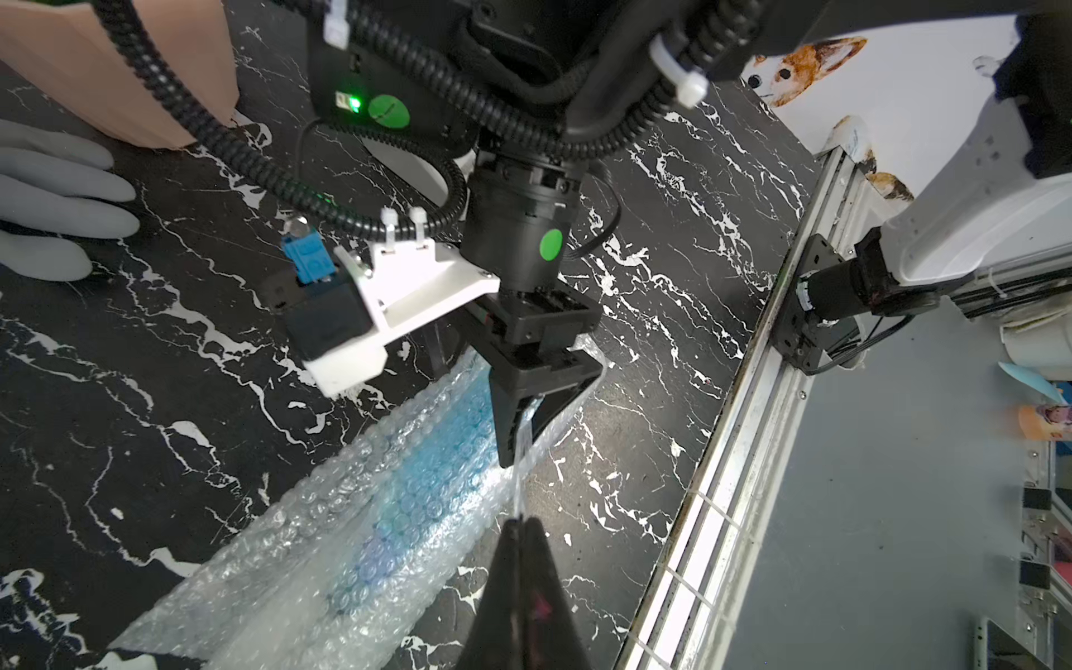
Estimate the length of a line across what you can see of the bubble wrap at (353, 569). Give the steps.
True size ≈ 11.8 cm
Opposite edges: (288, 492), (407, 632)
Size in pixels = sqrt((407 - 288)^2 + (632 - 492)^2) = 184 px
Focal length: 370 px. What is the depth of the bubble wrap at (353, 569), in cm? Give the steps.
Depth = focal length * true size / size in pixels = 370 * 11.8 / 184 = 23.7 cm
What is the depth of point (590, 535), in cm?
32.5
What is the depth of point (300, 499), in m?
0.259
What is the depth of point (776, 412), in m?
0.429
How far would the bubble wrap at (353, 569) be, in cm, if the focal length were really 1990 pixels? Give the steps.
Depth = focal length * true size / size in pixels = 1990 * 11.8 / 184 = 127.6 cm
